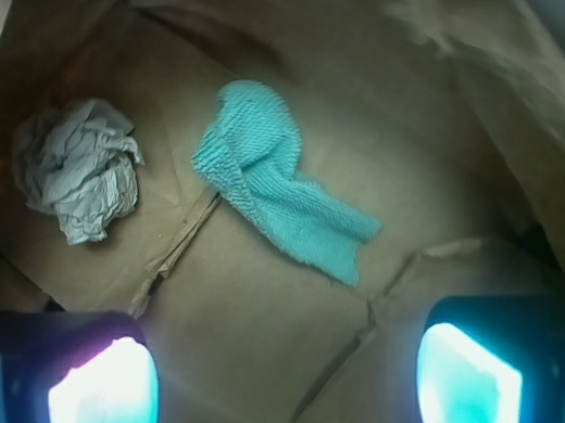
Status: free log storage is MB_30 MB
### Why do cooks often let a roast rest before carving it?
Resting helps the meat hold on to its juices when it is cut.

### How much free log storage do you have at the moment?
I have MB_30 MB of free log storage.

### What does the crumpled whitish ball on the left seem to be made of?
It seems to be made of thin, crumpled paper.

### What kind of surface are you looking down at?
I'm looking down at creased brown paper, which seems to be the inside of a paper bag.

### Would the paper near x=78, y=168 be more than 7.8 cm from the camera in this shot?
Yes

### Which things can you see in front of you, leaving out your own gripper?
A turquoise cloth, a crumpled ball and brown paper.

